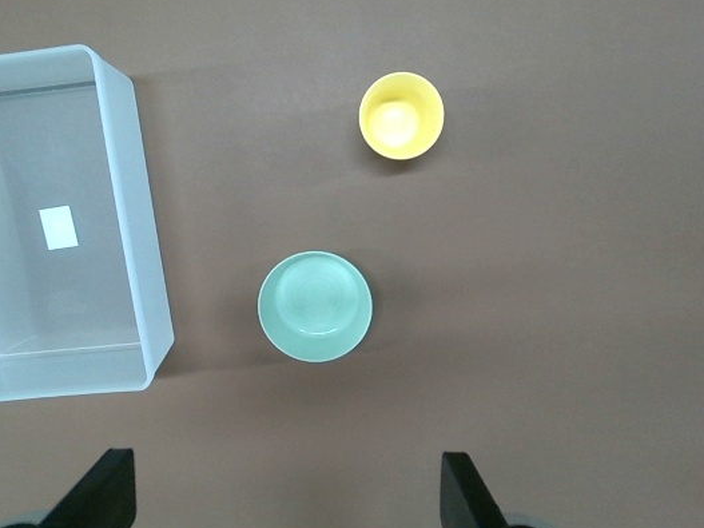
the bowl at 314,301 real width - 12.5 centimetres
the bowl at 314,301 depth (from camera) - 58.3 centimetres
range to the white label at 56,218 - 57.4 centimetres
